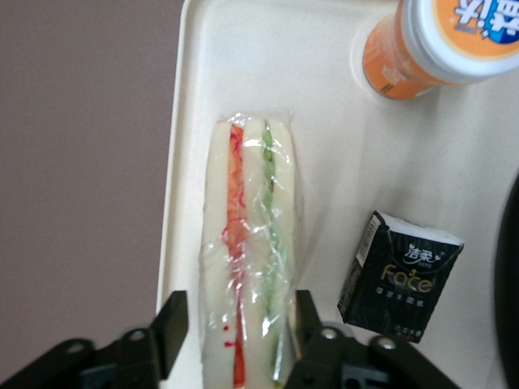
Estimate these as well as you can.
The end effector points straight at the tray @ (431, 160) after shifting 12.1 cm right and 6.9 cm up.
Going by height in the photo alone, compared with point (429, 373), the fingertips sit higher.
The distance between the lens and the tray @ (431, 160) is 20.5 cm.
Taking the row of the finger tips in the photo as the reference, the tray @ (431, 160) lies above it.
